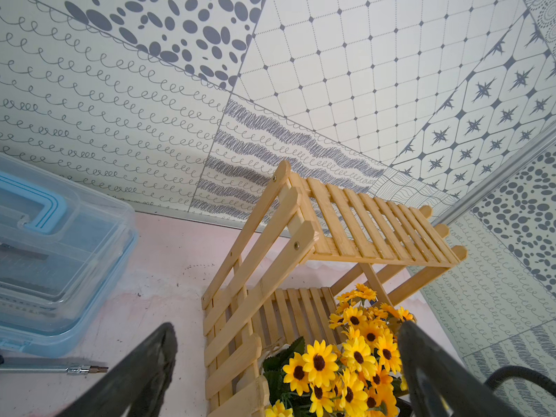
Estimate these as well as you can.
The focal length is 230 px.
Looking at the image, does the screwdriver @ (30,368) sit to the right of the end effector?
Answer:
Nope.
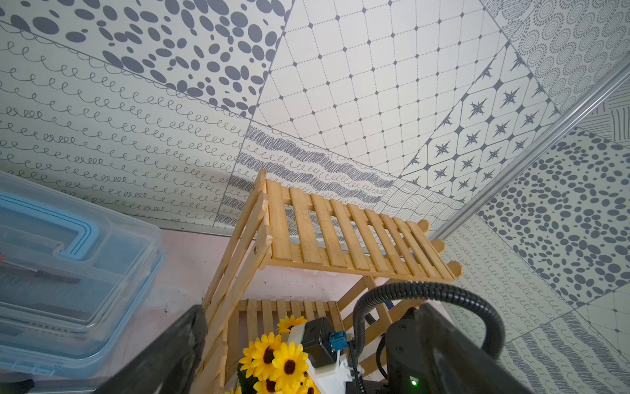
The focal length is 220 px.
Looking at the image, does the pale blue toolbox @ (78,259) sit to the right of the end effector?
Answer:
Nope.
